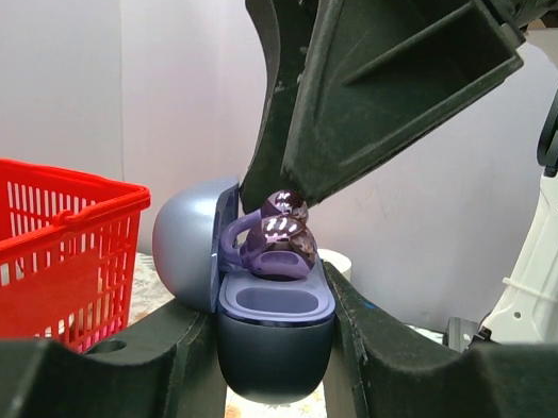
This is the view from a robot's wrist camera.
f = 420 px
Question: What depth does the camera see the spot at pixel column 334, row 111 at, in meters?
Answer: Around 0.113 m.

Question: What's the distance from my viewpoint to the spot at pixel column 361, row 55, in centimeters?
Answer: About 12.2 cm.

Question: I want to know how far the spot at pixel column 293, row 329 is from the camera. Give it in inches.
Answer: 3.3 in, roughly.

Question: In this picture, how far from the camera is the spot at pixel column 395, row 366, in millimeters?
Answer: Somewhere near 59 mm.

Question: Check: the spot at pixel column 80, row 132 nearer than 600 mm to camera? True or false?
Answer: false

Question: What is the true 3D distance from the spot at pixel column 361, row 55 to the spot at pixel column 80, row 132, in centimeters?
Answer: Around 89.7 cm.

